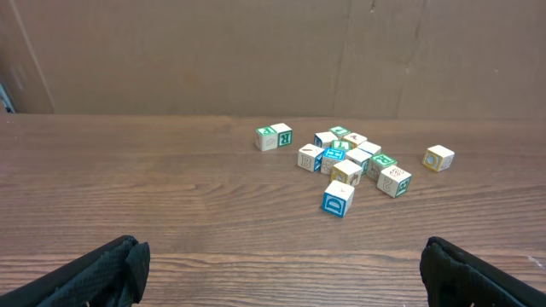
To be in line with the small cube located at (336, 200), the fingertips should slide 7.7 cm right.
